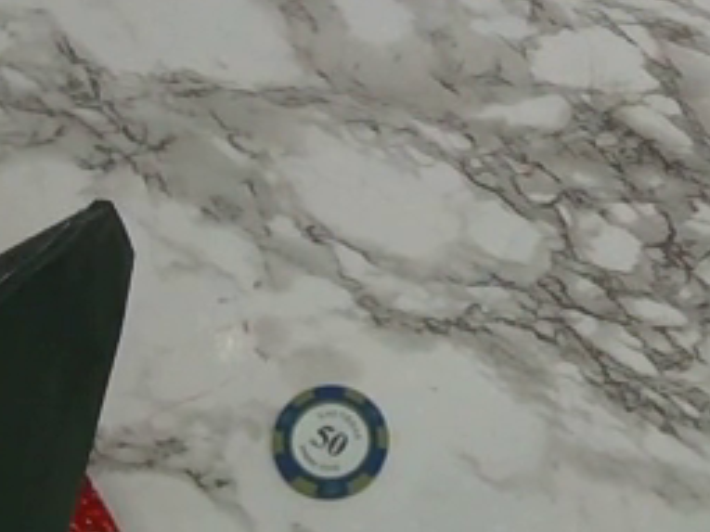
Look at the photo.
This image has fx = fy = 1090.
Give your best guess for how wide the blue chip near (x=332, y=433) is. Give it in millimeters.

39 millimeters

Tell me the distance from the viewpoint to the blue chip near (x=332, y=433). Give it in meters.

0.38 meters

